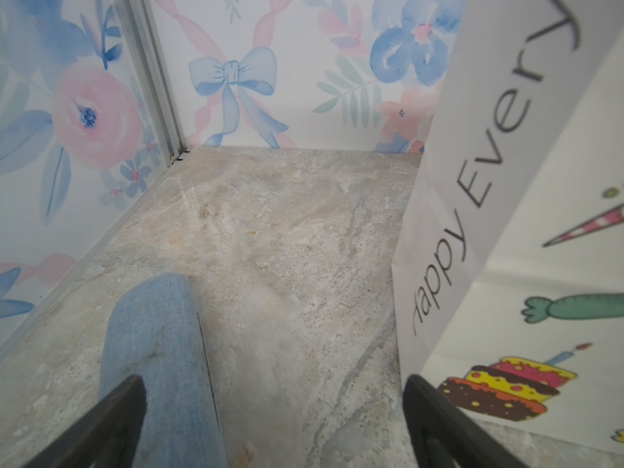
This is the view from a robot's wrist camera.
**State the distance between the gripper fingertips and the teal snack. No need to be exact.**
About 11 cm

